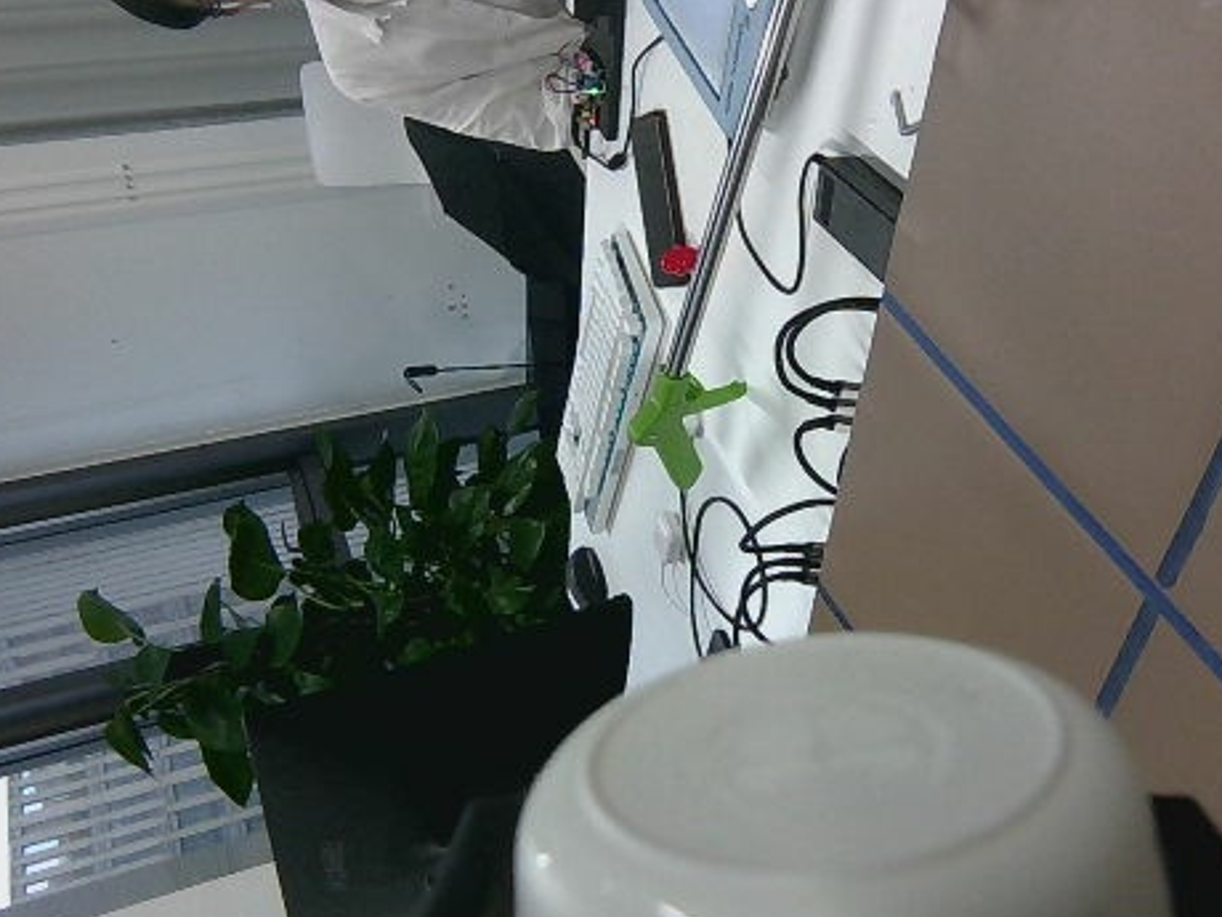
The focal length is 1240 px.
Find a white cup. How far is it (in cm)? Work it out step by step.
Pixel: (867, 838)
Edge pixels: (519, 835), (1154, 835)
Span in pixels = 1154 - 519 = 635 px
Physical span ≈ 6.9 cm
Distance from the camera = focal length × physical span / span in pixels = 1240 × 6.9 / 635 = 13.5 cm
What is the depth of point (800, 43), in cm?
87.4
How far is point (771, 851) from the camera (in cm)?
12.5
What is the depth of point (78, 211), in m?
3.335
